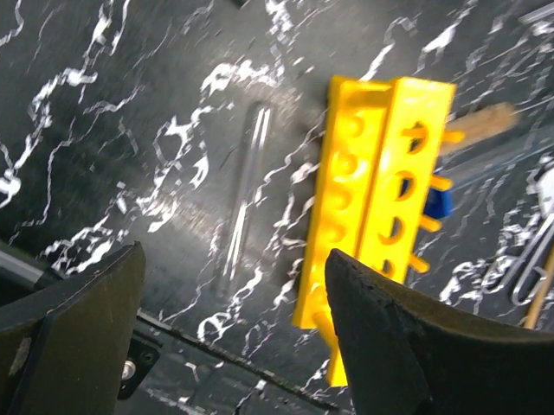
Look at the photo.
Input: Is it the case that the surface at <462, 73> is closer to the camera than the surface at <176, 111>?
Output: No.
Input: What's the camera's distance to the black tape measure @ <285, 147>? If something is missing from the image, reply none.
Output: none
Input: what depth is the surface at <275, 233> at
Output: 34.3 centimetres.
